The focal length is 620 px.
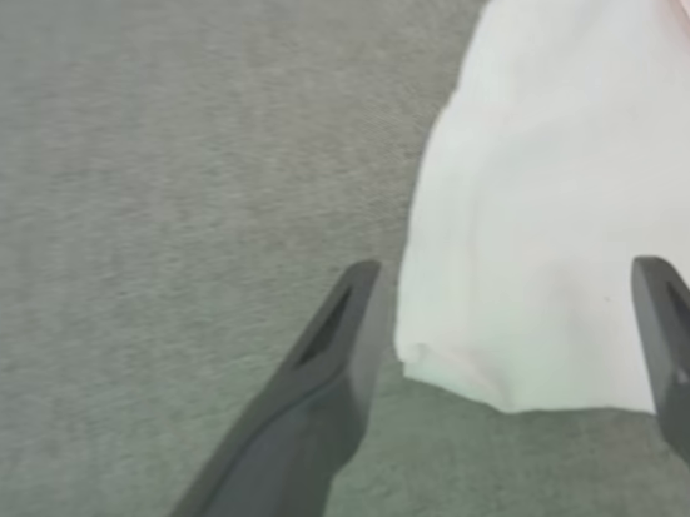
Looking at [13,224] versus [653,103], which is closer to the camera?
[653,103]

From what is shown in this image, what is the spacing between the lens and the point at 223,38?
0.220 m

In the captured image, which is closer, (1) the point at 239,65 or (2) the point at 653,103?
(2) the point at 653,103

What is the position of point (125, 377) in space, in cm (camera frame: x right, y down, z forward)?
(-5.2, 2.9, 17.6)

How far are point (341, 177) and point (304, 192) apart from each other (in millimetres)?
11

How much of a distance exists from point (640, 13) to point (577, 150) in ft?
0.160

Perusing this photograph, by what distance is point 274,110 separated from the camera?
0.199m

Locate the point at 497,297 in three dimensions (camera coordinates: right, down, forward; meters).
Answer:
(0.037, 0.010, 0.150)

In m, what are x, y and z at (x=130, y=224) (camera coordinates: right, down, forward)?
(-0.058, -0.010, 0.195)

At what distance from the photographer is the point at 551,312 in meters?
0.145

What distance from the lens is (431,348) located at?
147mm

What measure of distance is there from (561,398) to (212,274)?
0.097 metres

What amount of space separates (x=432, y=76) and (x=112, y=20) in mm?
124

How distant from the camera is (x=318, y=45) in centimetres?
20.7

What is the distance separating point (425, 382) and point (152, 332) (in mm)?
73

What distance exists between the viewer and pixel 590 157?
154 mm

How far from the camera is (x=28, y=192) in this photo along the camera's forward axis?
21.3 centimetres

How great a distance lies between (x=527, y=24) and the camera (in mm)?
170

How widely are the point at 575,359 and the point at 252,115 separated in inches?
4.82

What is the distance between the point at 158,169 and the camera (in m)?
0.202

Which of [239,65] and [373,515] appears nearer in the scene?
[373,515]
